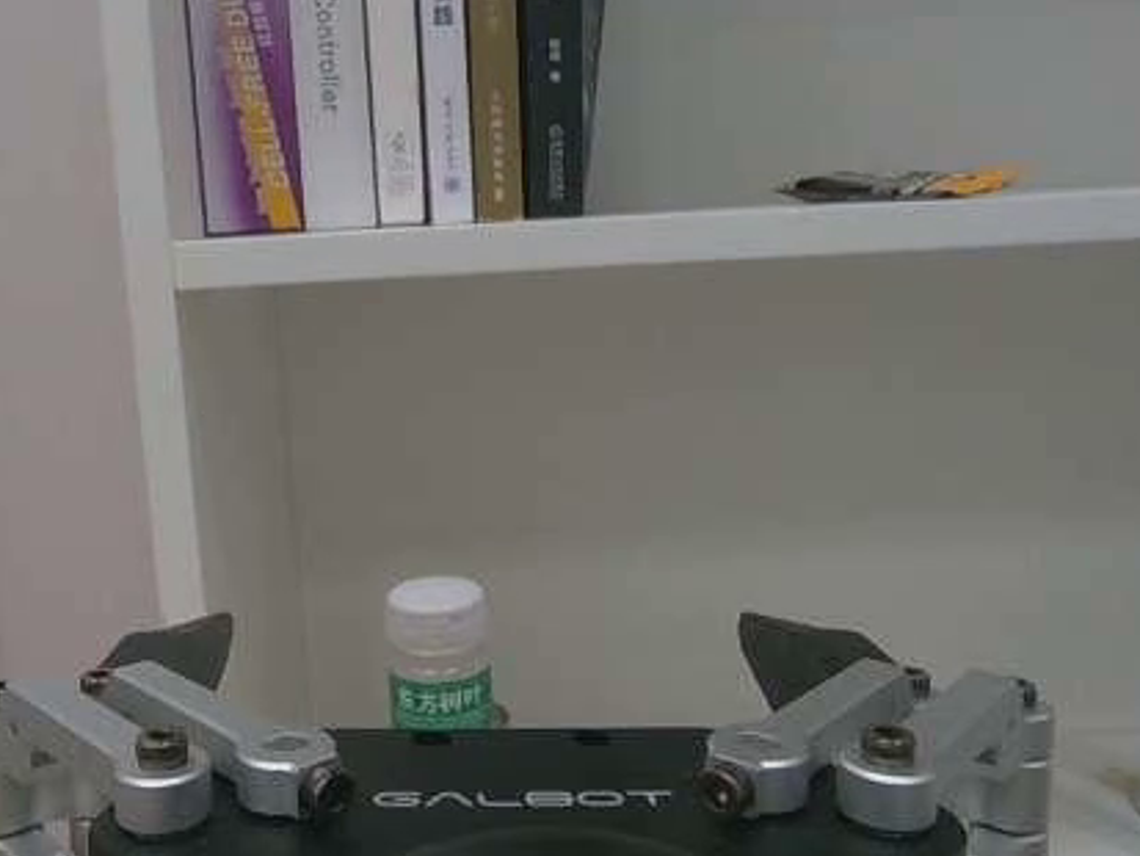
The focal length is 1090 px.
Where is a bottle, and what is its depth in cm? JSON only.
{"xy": [437, 617], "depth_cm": 41.8}
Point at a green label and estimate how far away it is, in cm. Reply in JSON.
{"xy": [456, 702], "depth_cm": 42.1}
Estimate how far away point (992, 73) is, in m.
0.62
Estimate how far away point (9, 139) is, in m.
0.64
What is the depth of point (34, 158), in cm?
64.6
